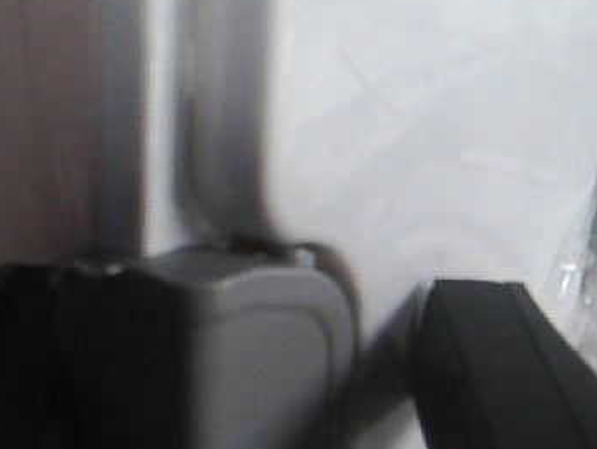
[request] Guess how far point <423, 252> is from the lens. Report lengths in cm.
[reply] It's 11.7cm away.
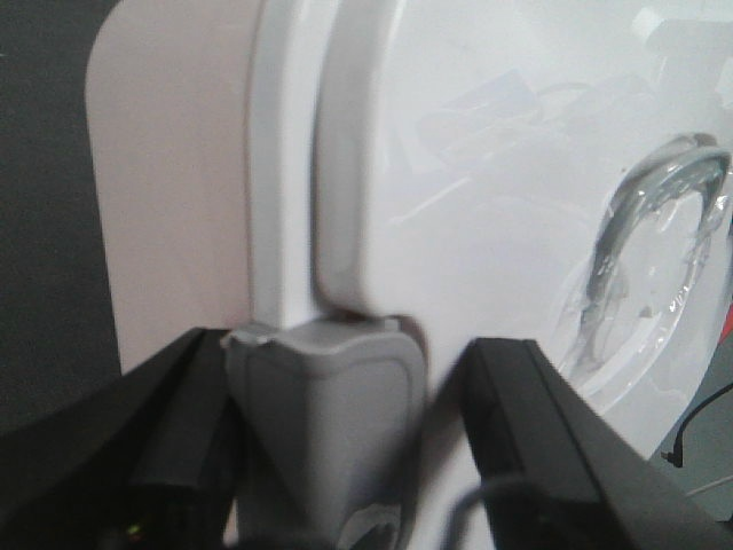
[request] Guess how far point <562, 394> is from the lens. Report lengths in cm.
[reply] It's 9.0cm away.
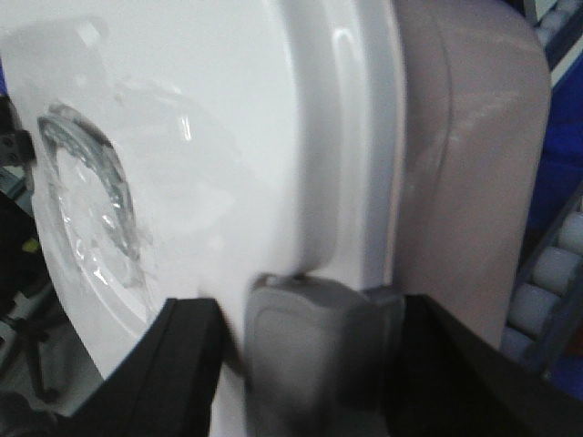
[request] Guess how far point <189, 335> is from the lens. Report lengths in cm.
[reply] It's 9.4cm away.
